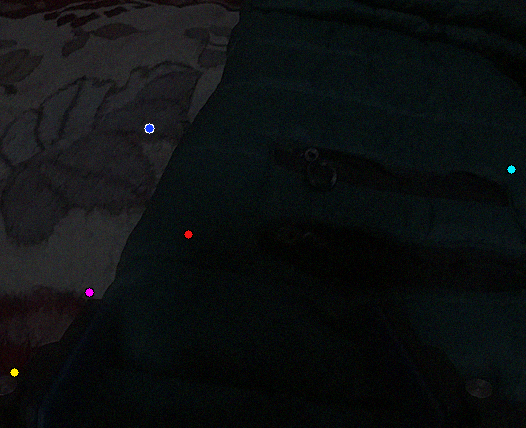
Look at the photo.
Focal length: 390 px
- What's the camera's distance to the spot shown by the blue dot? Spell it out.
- One hundred ninety-eight millimetres
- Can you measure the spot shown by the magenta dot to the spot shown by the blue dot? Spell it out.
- Ninety-three millimetres
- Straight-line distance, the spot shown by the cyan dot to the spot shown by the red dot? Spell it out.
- One hundred fifty-five millimetres
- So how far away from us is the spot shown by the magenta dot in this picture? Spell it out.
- One hundred forty-seven millimetres
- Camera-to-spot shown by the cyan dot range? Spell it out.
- One hundred sixty-seven millimetres
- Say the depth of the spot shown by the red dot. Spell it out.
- One hundred forty-two millimetres
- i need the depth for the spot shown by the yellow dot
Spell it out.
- One hundred thirty-two millimetres
